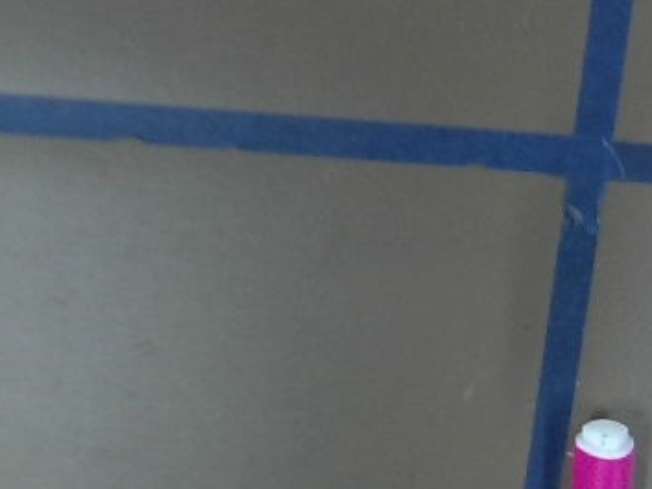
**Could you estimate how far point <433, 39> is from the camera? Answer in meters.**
It's 0.210m away.

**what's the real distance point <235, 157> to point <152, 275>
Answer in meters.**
My estimate is 0.039m.

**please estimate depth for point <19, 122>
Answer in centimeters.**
22.5cm.

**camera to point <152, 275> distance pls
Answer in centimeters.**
Point <152, 275> sits about 23.0cm away.

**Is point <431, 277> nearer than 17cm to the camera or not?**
No.

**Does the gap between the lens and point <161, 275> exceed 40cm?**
No.

